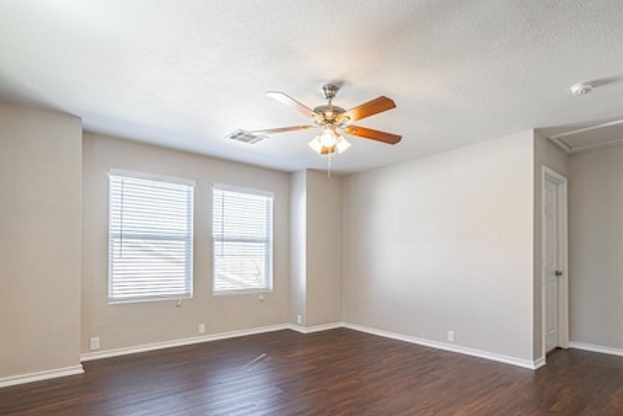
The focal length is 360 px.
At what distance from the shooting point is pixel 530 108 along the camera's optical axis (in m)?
3.28

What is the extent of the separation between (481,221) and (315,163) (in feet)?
8.61

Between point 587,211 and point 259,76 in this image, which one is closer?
point 259,76

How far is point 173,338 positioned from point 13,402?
6.23 feet

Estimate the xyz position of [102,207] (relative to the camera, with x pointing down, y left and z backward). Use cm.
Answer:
(4, 243, -483)

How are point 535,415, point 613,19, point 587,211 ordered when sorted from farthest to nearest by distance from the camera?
point 587,211 > point 535,415 > point 613,19

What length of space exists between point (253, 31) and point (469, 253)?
341 centimetres

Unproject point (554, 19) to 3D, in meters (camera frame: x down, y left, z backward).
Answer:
(-1.10, -1.44, -2.08)

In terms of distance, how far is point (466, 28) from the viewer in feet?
7.33

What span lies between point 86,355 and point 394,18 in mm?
4767

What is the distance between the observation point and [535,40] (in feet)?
7.48

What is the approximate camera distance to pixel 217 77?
316 cm

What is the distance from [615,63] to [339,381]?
11.4 ft

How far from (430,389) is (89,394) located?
120 inches

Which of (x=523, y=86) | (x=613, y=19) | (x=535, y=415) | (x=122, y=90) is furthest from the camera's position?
(x=122, y=90)

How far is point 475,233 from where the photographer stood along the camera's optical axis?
4291 millimetres

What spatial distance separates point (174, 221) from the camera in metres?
5.30

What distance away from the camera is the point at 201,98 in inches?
141

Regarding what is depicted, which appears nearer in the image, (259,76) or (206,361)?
(259,76)

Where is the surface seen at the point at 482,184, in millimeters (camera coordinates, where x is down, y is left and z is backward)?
(-288, -2135, -4284)

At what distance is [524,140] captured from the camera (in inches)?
152

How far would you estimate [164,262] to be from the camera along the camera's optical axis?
5.16 m

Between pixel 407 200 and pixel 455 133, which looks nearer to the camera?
pixel 455 133
